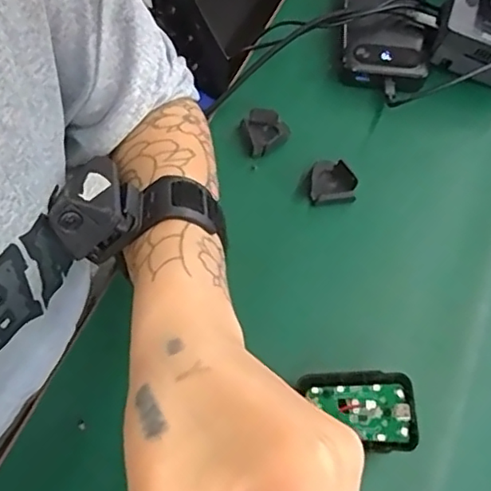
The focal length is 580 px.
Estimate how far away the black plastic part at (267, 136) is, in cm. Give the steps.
Opposite edges: (247, 152), (288, 126)
True size ~ 3.9 cm
Size in the image = sqrt((288 - 247)**2 + (152 - 126)**2) = 49 px
Depth = focal length * true size / size in the image = 580 * 3.9 / 49 = 46.2 cm
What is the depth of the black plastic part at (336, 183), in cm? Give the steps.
Opposite edges: (308, 183), (358, 183)
True size ~ 3.9 cm
Size in the image = 358 - 308 = 50 px
Depth = focal length * true size / size in the image = 580 * 3.9 / 50 = 45.2 cm
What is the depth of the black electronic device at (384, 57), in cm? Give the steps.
Opposite edges: (341, 55), (427, 55)
True size ~ 7.5 cm
Size in the image = 427 - 341 = 86 px
Depth = focal length * true size / size in the image = 580 * 7.5 / 86 = 50.6 cm
